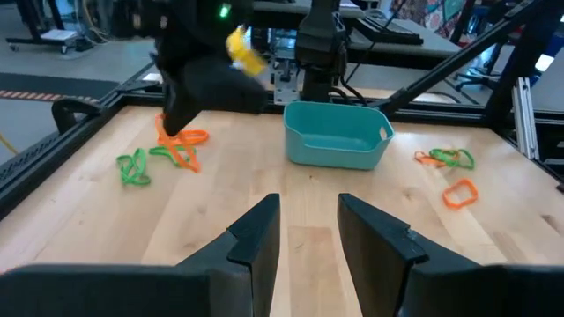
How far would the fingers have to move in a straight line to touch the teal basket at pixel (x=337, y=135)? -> 376mm
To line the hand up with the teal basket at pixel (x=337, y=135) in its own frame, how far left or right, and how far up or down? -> 76mm to the right, 66mm down
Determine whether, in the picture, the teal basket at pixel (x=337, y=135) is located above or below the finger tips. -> above
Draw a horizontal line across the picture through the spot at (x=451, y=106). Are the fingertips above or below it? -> below
